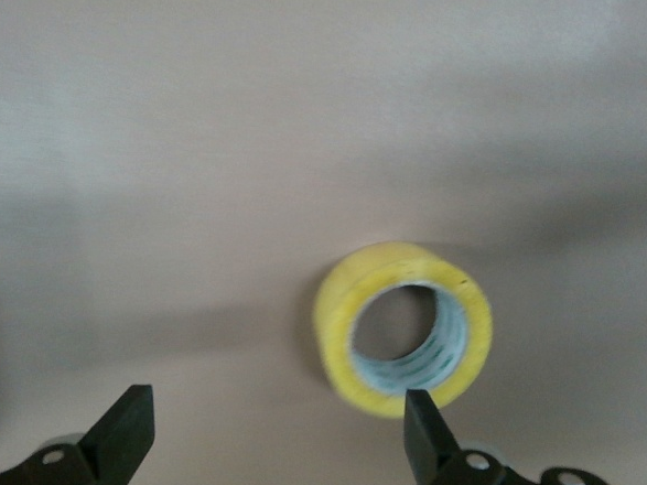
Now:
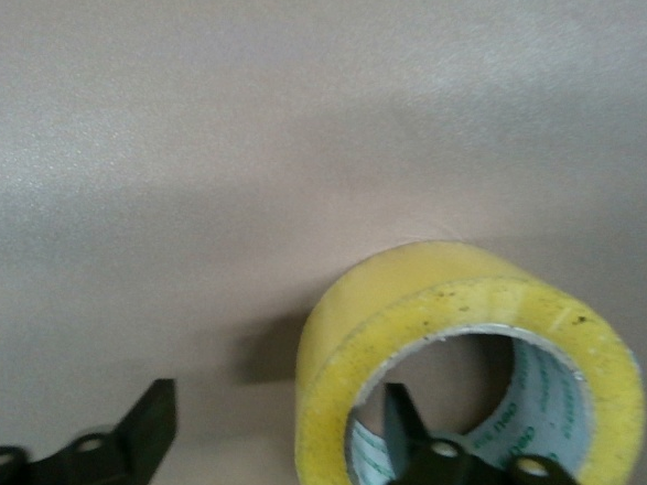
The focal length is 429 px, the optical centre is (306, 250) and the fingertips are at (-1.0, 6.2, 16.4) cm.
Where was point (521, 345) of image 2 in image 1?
[437, 294]
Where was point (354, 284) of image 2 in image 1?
[354, 260]
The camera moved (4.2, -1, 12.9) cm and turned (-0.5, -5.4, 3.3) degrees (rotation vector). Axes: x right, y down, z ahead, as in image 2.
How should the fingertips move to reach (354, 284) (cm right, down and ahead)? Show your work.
Same point in image 1: (354, 260)
Lens distortion: small
Without the rotation = (354, 260) rotated by (0.5, 5.4, -3.3) degrees = (396, 252)
Shift in x = 396 - 354 = 42 px
Pixels from centre = 396 - 306 = 90 px
Depth = (focal length * move right - pixels from centre * move ahead) / shift = (429 * 4.2 - 90 * 12.9) / 42 = (1801.8 - 1161) / 42 = 640.8 / 42 = 15.3 cm
Right of the camera = (x - centre x) * depth / focal length = (354 - 306) * 15.3 / 429 = 1.7 cm
Down from the camera = (y - centre y) * depth / focal length = (284 - 250) * 15.3 / 429 = 1.2 cm
Offset = (right, down, depth) - fingertips = (1.7, 1.2, 15.3) - (-1.0, 6.2, 16.4) = (2.7, -5.0, -1.1) cm
Is that point where the fingertips would close? no
